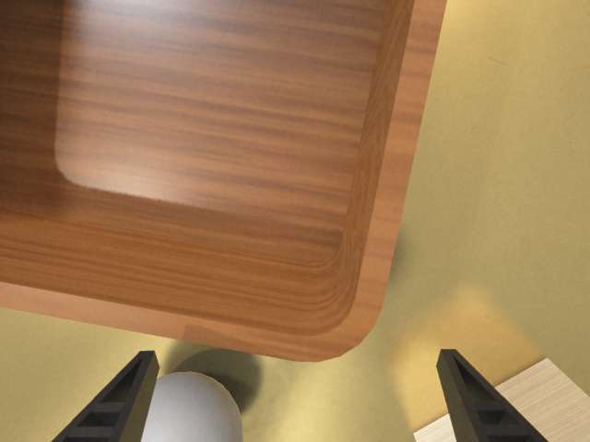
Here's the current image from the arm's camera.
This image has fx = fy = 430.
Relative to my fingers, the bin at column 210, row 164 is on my left.
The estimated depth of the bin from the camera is 19.8cm.
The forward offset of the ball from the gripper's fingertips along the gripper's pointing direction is 2.9cm.
